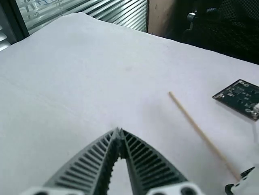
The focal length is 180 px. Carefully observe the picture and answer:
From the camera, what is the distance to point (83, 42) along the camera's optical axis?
466 millimetres

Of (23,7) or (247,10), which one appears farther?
(247,10)

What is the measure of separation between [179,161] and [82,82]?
0.764ft

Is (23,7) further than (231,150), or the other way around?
(23,7)

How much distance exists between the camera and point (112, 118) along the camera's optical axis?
1.009 ft

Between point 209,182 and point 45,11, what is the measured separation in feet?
1.94

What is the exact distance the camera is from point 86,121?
304 millimetres

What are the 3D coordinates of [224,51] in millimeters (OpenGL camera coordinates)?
(373, 180, -730)

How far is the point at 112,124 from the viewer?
0.985ft

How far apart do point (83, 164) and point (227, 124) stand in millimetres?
270

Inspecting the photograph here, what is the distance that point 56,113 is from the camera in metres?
0.32

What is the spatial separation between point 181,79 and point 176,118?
0.323 feet

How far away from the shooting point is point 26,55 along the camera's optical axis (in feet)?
1.42

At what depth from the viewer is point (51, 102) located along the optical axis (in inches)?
13.13

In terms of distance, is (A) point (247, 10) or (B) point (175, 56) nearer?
(B) point (175, 56)

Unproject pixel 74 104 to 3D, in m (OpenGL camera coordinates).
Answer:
(-0.099, -0.014, -0.330)

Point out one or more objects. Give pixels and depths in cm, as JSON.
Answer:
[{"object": "small circuit board", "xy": [238, 98], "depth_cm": 33.0}]

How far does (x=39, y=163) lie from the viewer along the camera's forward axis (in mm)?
258
